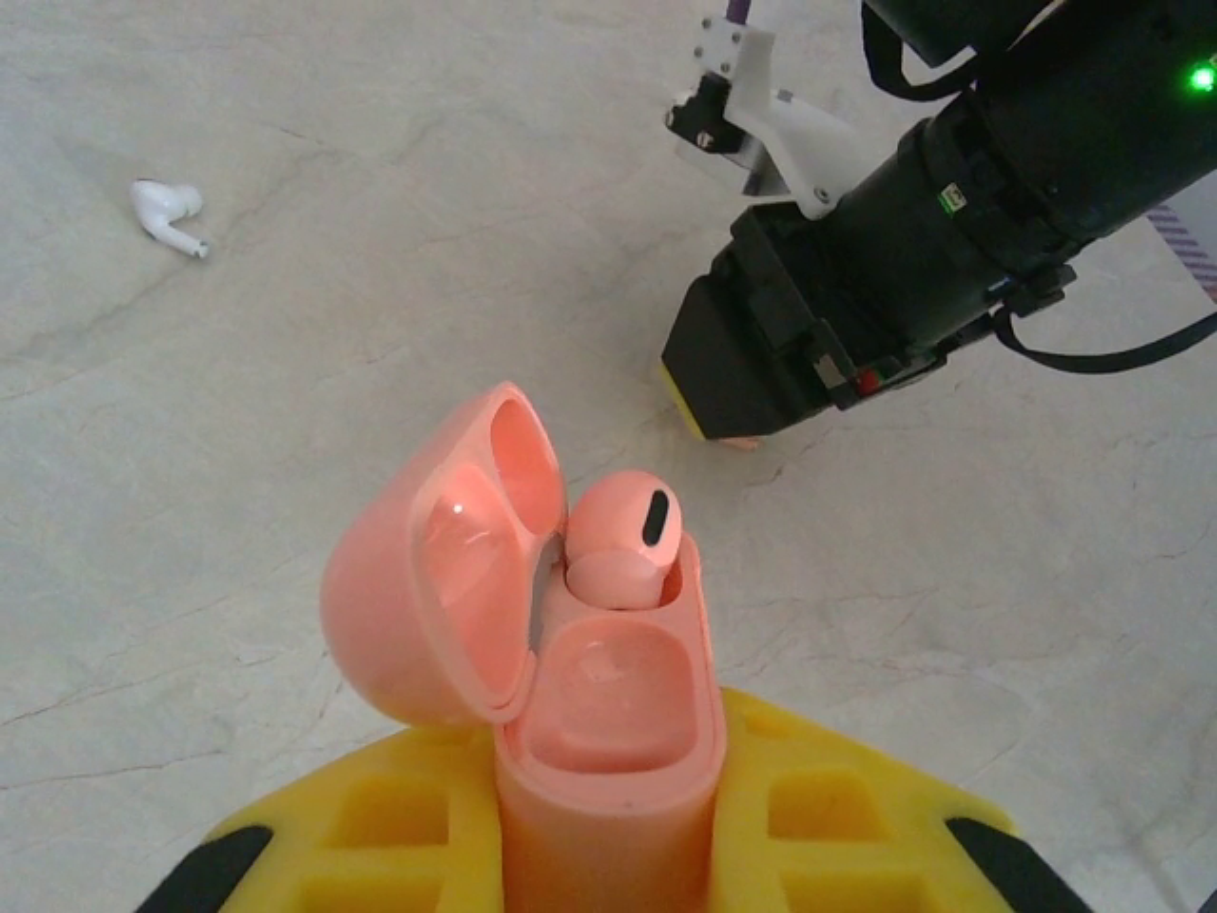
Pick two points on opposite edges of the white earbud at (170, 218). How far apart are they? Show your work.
True size ≈ 1.9 cm
Opposite edges: (142, 223), (196, 214)
Size in the image = √((196 − 142)² + (223 − 214)²) = 55 px
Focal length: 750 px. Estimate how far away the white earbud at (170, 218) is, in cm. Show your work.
Depth = focal length × true size / size in the image = 750 × 1.9 / 55 = 25.9 cm
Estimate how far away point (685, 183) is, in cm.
39.1
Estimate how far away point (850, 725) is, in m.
0.29
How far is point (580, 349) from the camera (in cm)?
32.0
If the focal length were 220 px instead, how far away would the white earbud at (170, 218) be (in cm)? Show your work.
Depth = focal length × true size / size in the image = 220 × 1.9 / 55 = 7.6 cm
